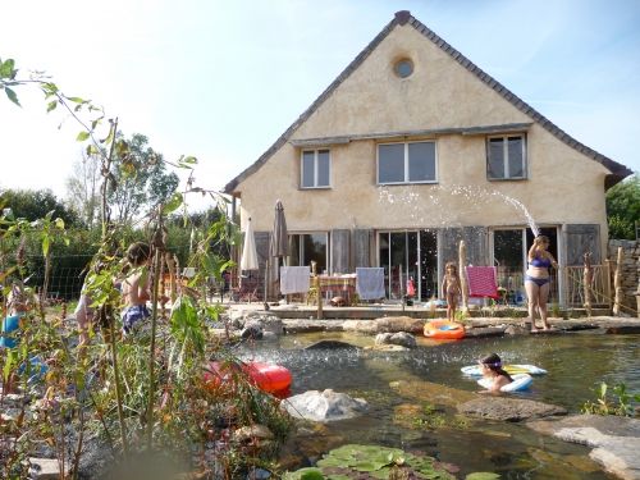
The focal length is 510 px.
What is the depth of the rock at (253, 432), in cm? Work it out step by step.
Opposite edges: (232, 436), (273, 433)
True size: about 25.4 cm
Size in pixels = sqrt((273 - 232)^2 + (436 - 433)^2) = 41 px
Distance from the camera = focal length * true size / size in pixels = 510 * 25.4 / 41 = 316.0 cm
